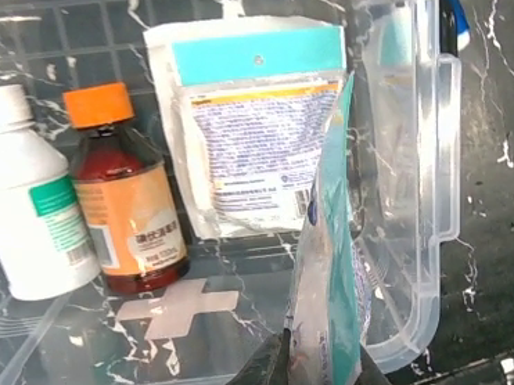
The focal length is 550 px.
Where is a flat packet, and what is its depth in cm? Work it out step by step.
Position in the image: (252, 118)
Opposite edges: (242, 16), (269, 233)
Size in pixels = sqrt((269 - 242)^2 + (233 - 16)^2) = 219 px
Real size ≈ 10.4 cm
Distance = focal length * real size / size in pixels = 550 * 10.4 / 219 = 26.1 cm
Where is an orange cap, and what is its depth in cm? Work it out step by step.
Position in the image: (99, 105)
Opposite edges: (68, 112), (127, 98)
Size in pixels = sqrt((127 - 68)^2 + (112 - 98)^2) = 61 px
Real size ≈ 2.7 cm
Distance = focal length * real size / size in pixels = 550 * 2.7 / 61 = 24.3 cm
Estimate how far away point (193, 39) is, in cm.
24.2
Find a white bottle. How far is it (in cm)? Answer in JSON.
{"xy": [22, 195], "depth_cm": 24.8}
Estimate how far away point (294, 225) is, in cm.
27.4
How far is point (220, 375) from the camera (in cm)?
20.9
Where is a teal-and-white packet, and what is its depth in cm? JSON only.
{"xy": [330, 263], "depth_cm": 14.3}
